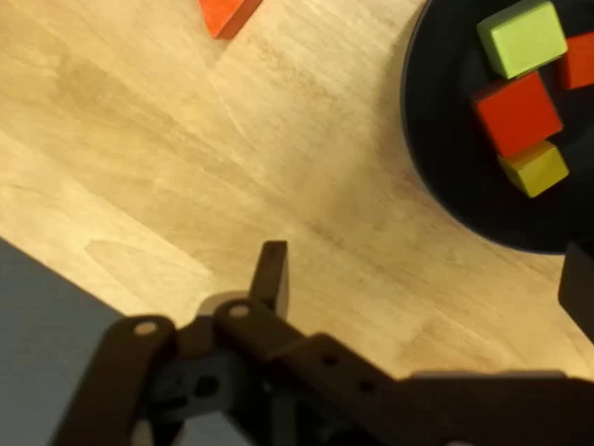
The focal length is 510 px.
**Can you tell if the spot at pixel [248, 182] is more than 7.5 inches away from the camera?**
Yes.

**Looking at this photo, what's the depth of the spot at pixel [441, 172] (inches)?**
~11.0 inches.

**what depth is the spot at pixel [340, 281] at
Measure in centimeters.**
~35.8 centimeters.

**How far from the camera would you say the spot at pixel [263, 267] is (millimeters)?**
~137 millimeters.

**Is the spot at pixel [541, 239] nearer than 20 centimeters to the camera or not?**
No.

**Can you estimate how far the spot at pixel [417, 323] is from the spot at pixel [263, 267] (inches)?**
~9.9 inches.

